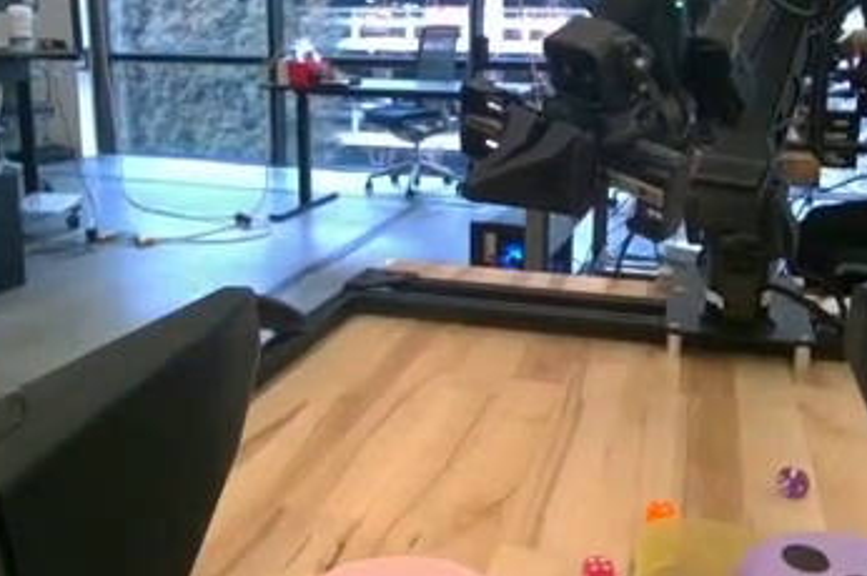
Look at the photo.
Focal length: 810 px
> Q: in the end effector's frame, how should the end effector translate to align with the red die at (595, 569)? Answer in a sentence.
For the TCP to aim directly at the red die at (595, 569), the required in-plane correction is 4.1 cm to the right and 26.9 cm down.
> Estimate the left/right move needed to align the gripper with the tiny purple die at (790, 479). Answer in a sentence.
Lining my fingers up with the tiny purple die at (790, 479) takes a sideways move of 17.1 cm to the right.
> Report the depth value at the red die at (595, 569). Answer in a sentence.
Looking through the camera, the red die at (595, 569) is about 40.5 cm away.
